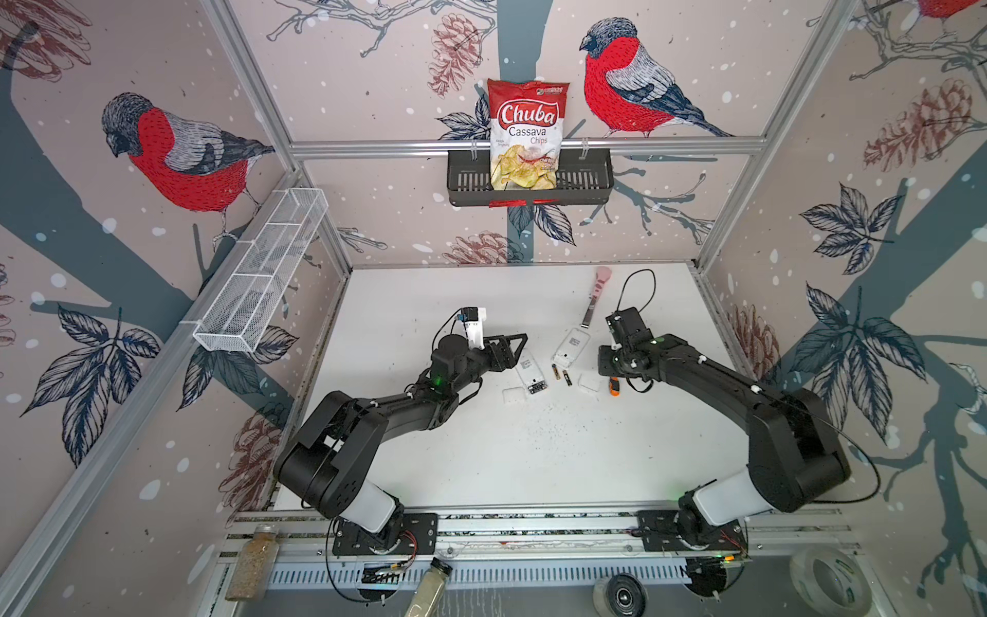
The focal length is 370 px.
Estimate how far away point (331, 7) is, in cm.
74.9
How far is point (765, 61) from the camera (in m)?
0.828
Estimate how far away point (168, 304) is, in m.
0.654
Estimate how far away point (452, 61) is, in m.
0.835
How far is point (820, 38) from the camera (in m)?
0.766
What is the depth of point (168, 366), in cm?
58.7
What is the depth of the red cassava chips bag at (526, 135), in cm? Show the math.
Real span ≈ 17.1 cm
Opposite edges: (489, 135), (563, 135)
Apparent span = 563 - 489 = 74 px
Depth = focal length * real span / apparent span = 370 * 17.1 / 74 = 85.5 cm
